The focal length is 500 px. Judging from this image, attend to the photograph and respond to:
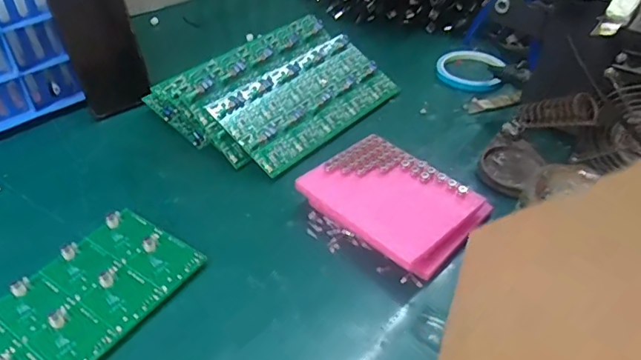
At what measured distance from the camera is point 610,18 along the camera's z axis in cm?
45.5

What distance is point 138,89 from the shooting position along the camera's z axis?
58.7 cm

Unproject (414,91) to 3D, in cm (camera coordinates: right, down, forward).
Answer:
(11.7, -11.0, 62.5)

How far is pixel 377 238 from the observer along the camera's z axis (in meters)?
0.42

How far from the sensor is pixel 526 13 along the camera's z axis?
0.51 meters

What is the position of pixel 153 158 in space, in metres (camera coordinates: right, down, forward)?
(-0.179, -0.023, 0.539)

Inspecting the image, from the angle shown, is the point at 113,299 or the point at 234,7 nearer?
the point at 113,299

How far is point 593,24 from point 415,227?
9.78 inches

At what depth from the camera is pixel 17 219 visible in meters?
0.47

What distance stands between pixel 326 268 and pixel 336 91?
23.6 centimetres

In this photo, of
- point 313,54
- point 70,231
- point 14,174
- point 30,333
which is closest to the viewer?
point 30,333

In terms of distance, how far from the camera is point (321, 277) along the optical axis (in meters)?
0.43

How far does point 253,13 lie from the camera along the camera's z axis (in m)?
0.93

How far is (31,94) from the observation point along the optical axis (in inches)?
22.36

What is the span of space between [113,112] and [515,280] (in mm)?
468

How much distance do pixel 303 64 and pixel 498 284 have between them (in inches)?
14.00

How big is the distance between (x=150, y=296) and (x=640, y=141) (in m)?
0.46

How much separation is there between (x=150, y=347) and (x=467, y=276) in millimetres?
245

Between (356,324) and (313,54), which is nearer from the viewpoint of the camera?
(356,324)

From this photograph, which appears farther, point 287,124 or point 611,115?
point 287,124

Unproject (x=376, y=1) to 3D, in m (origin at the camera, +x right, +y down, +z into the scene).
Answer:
(0.080, -0.256, 0.722)

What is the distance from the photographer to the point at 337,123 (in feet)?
1.85

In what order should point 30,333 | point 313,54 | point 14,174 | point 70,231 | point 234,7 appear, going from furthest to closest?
point 234,7, point 313,54, point 14,174, point 70,231, point 30,333
